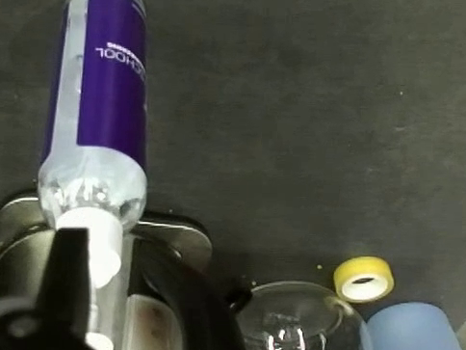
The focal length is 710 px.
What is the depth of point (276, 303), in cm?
58.1
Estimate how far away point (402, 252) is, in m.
0.557
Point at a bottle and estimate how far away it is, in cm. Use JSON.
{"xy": [91, 174], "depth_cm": 28.6}
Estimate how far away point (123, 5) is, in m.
0.375
